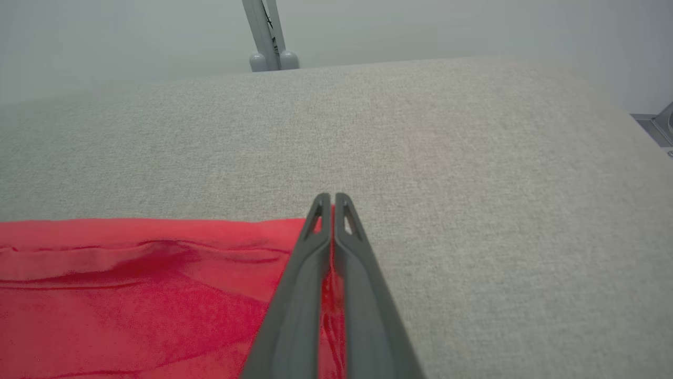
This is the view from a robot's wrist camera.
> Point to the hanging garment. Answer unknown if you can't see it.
unknown
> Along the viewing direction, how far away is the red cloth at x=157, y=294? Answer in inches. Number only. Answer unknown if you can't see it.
6.1
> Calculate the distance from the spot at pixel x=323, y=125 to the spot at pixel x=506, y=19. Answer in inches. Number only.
19.9
